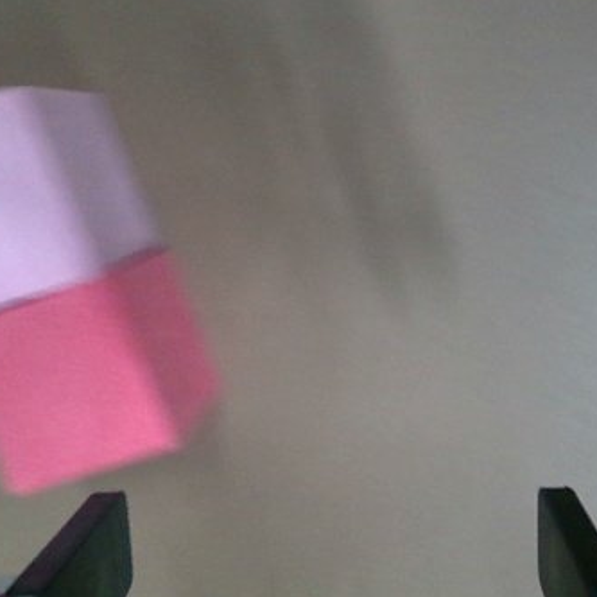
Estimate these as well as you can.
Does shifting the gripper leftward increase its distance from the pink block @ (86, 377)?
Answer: No.
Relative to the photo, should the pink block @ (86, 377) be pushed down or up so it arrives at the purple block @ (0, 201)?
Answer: up
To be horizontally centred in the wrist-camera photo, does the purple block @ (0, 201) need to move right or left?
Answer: right
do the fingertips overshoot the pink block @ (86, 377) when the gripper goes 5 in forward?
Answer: Yes.
